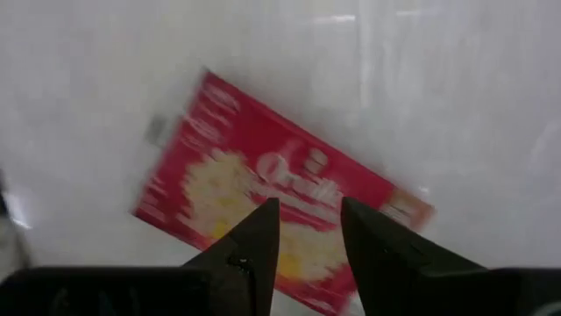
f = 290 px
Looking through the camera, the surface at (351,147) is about 181 mm away.
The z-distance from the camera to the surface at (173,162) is 165 mm.
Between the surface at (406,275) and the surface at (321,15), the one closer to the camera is the surface at (406,275).
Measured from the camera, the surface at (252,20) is 163 mm away.
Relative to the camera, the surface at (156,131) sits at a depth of 179 mm.
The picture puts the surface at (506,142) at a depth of 177 mm.
